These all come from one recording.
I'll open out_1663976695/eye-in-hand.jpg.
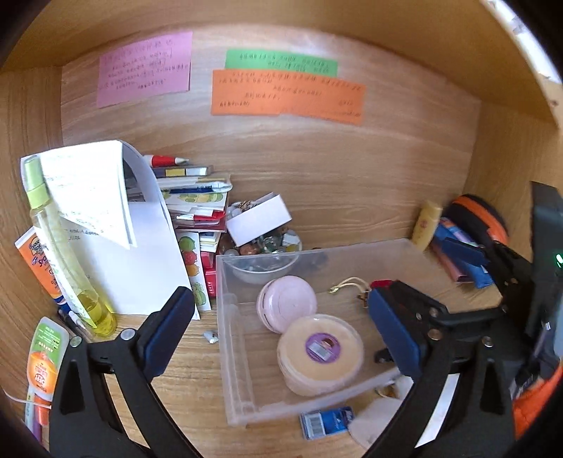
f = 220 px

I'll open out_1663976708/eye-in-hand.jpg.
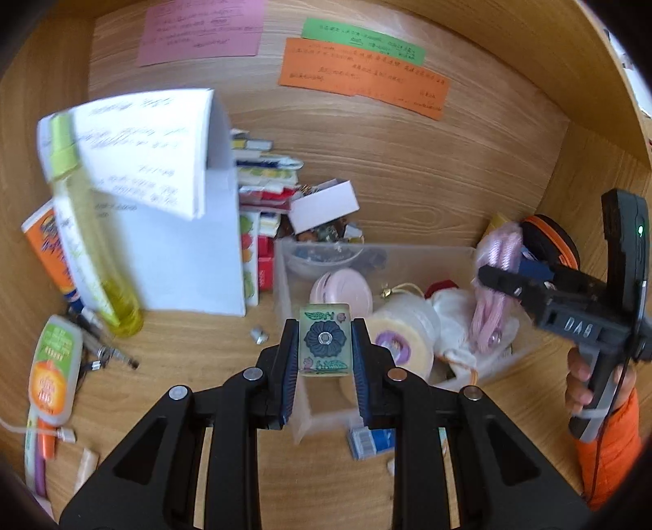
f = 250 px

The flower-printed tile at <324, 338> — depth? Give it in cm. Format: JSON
{"answer_cm": 11.1}
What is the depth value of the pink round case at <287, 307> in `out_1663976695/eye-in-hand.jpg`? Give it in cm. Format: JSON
{"answer_cm": 20.0}
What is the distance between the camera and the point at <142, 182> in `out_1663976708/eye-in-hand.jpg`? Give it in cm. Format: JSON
{"answer_cm": 11.3}
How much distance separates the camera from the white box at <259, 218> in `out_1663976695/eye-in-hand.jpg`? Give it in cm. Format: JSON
{"answer_cm": 24.4}
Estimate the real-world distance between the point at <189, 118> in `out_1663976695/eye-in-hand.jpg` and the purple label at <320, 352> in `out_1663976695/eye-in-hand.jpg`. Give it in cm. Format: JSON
{"answer_cm": 29.2}
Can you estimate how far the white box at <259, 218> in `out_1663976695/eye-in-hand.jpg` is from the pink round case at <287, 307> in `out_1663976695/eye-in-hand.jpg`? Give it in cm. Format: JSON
{"answer_cm": 10.2}
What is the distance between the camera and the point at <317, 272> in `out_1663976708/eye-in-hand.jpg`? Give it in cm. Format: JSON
{"answer_cm": 26.2}
